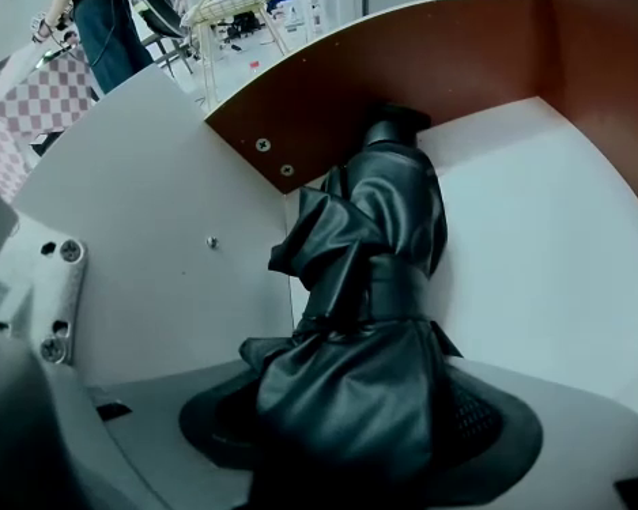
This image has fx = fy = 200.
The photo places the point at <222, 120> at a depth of 127 millimetres.
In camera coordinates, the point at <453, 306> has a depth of 103 millimetres.
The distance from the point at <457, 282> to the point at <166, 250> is 155 millimetres.
